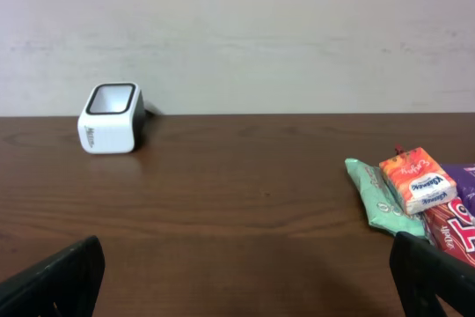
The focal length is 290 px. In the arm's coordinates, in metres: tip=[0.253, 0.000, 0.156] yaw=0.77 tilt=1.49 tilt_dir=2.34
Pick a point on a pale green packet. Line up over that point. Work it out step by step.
Pale green packet: at (387, 216)
Spot straight below the gripper: below the image
Gap right in the image ≈ 0.154 m
Gap up in the image ≈ 0.176 m
Image right, in the arm's axes = (cos(yaw), sin(yaw)) = (cos(0.77), sin(0.77)) = (0.718, 0.696)
Image up, in the arm's axes = (-sin(yaw), cos(yaw)) = (-0.696, 0.718)
Move = gap right × image right + gap up × image up = 0.154 × (0.718, 0.696) + 0.176 × (-0.696, 0.718) = (-0.012, 0.234) m
Goal = tip + move = (0.253, 0.000) + (-0.012, 0.234) = (0.241, 0.234) m
Length of the move = √((-0.012)² + 0.234²) = 0.234 m
Already lined up (within 0.02 m)? 0.234 ≥ 0.02, so no
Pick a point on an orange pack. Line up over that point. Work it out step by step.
Orange pack: at (422, 185)
Spot straight below the gripper: below the image
Gap right in the image ≈ 0.190 m
Gap up in the image ≈ 0.188 m
Image right, in the arm's axes = (cos(yaw), sin(yaw)) = (cos(0.77), sin(0.77)) = (0.718, 0.696)
Image up, in the arm's axes = (-sin(yaw), cos(yaw)) = (-0.696, 0.718)
Move = gap right × image right + gap up × image up = 0.190 × (0.718, 0.696) + 0.188 × (-0.696, 0.718) = (0.006, 0.267) m
Goal = tip + move = (0.253, 0.000) + (0.006, 0.267) = (0.259, 0.267) m
Length of the move = √(0.006² + 0.267²) = 0.267 m
Already lined up (within 0.02 m)? 0.267 ≥ 0.02, so no
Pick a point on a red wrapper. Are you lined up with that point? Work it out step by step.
Red wrapper: at (453, 234)
Spot straight below the gripper: below the image
Gap right in the image ≈ 0.204 m
Gap up in the image ≈ 0.142 m
Image right, in the arm's axes = (cos(yaw), sin(yaw)) = (cos(0.77), sin(0.77)) = (0.718, 0.696)
Image up, in the arm's axes = (-sin(yaw), cos(yaw)) = (-0.696, 0.718)
Move = gap right × image right + gap up × image up = 0.204 × (0.718, 0.696) + 0.142 × (-0.696, 0.718) = (0.048, 0.244) m
Goal = tip + move = (0.253, 0.000) + (0.048, 0.244) = (0.301, 0.244) m
Length of the move = √(0.048² + 0.244²) = 0.249 m
Lined up (within 0.02 m)? 0.249 ≥ 0.02, so no
